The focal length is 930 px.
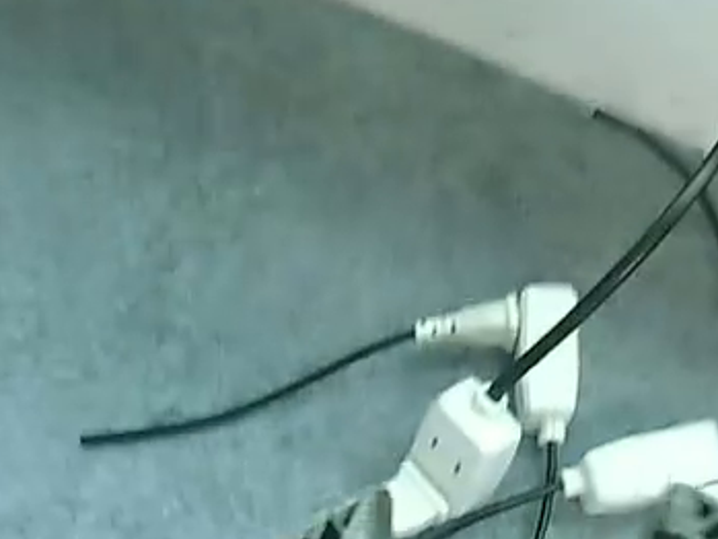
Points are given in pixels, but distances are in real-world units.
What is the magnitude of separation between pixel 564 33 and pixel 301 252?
14.8 centimetres

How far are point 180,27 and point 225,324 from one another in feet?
0.510

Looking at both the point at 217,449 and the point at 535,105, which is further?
the point at 535,105

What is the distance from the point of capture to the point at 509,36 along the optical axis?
16.61 inches

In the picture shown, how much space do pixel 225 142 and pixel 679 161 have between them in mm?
200

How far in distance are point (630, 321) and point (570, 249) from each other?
1.58 inches

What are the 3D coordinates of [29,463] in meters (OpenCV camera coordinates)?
(-0.118, 0.071, 0.347)

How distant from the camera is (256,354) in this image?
366 millimetres

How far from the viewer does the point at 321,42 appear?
17.47 inches

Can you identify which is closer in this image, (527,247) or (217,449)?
(217,449)

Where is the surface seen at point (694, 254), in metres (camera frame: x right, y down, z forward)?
(0.141, -0.007, 0.381)

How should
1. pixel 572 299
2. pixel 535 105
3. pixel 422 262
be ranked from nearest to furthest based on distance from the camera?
pixel 572 299
pixel 422 262
pixel 535 105

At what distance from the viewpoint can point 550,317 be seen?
0.334 meters

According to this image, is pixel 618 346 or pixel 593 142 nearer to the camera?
pixel 618 346

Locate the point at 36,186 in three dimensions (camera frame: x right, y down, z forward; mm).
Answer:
(-133, -34, 409)

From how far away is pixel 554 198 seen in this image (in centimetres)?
39.7

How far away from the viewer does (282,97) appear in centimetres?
42.8

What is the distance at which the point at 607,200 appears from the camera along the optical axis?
396 millimetres

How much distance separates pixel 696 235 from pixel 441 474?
0.162m

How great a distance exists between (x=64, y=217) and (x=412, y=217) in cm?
14.3

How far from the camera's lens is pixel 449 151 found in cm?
41.1

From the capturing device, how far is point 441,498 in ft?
1.026

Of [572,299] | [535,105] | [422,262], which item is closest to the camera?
[572,299]
